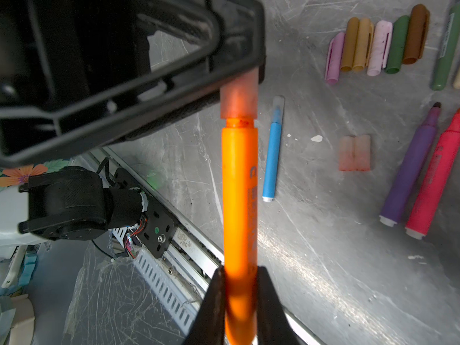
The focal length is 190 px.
### Which is closer to the gripper's fingertips, the red marker at (x=438, y=173) or the blue marker at (x=269, y=186)?
blue marker

### So, the orange pen at (x=242, y=137) or the purple marker at (x=425, y=134), which would you say is farther from the gripper's fingertips?
purple marker

